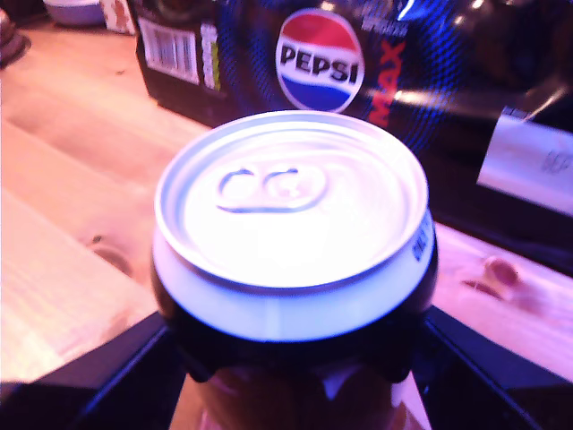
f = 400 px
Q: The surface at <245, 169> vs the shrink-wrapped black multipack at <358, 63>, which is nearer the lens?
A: The surface at <245, 169>.
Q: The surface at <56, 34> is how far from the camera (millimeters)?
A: 513 mm.
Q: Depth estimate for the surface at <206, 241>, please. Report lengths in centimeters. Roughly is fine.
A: 7 cm.
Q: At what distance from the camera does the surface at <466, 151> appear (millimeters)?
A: 198 mm.
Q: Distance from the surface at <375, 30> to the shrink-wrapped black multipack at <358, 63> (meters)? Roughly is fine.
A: 0.02 m.
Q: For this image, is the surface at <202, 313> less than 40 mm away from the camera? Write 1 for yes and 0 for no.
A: 0
